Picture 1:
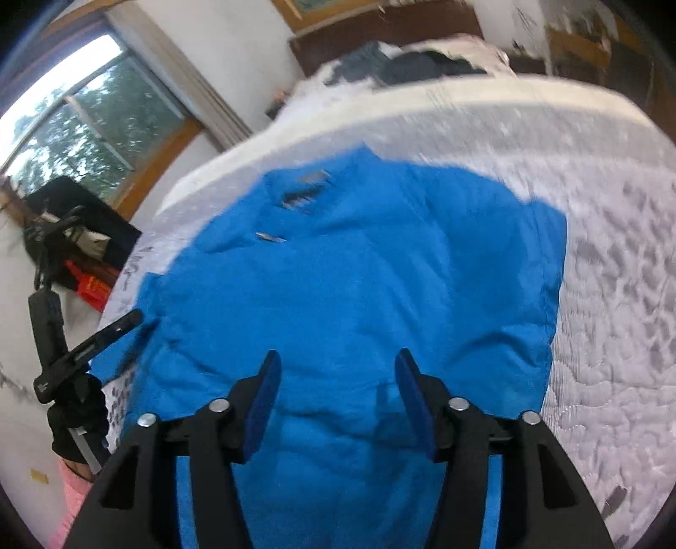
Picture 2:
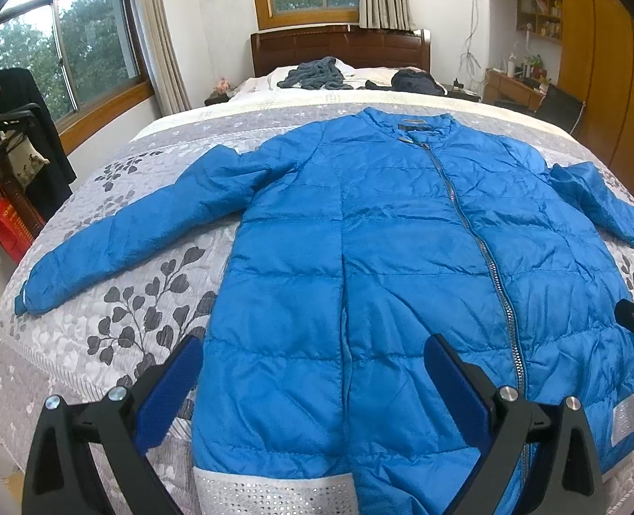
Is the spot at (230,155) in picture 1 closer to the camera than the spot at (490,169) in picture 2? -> No.
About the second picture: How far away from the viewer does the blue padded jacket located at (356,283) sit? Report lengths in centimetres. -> 19.2
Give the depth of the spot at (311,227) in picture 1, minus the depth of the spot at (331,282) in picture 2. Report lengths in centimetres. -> 6.2
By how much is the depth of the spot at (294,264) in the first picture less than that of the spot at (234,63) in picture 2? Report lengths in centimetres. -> 200.4
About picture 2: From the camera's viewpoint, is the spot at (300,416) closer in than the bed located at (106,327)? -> Yes.
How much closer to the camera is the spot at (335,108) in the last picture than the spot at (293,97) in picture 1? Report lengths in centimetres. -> 130.8
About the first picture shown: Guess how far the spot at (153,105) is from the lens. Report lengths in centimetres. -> 124.2
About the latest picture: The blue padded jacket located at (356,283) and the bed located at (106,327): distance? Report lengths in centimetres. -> 24.7
